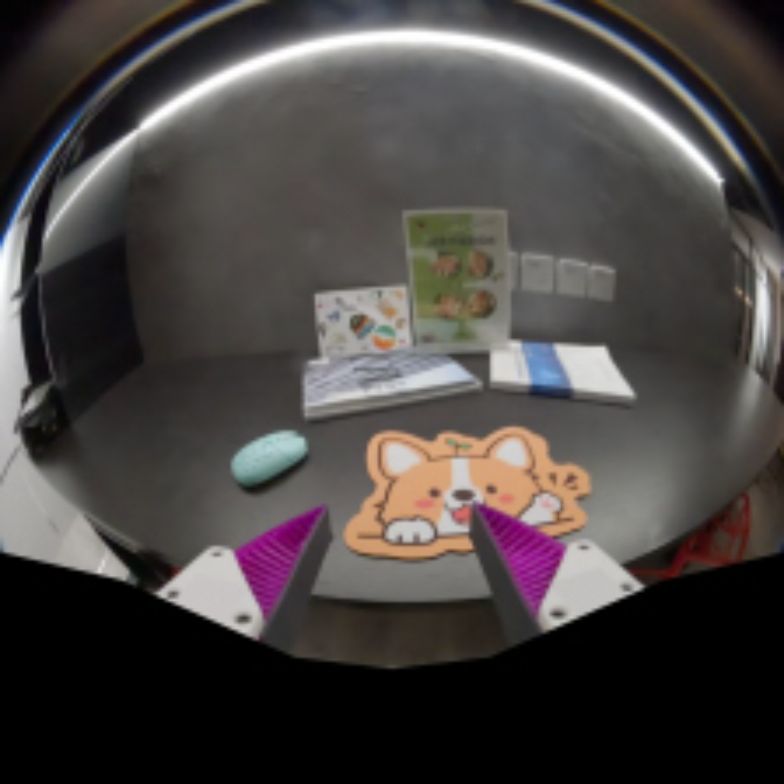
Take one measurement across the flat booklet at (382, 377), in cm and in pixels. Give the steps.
Real span ≈ 29.8 cm
Opposite edges: (303, 392), (458, 364)
Apparent span = √((458 − 303)² + (392 − 364)²) = 158 px
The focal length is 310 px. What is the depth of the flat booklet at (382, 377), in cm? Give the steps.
Distance = focal length × real span / apparent span = 310 × 29.8 / 158 = 58.5 cm
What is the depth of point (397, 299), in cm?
67.5
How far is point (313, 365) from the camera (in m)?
0.623
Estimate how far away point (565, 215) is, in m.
0.563
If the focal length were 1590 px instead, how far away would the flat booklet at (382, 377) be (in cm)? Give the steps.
Distance = focal length × real span / apparent span = 1590 × 29.8 / 158 = 299.9 cm
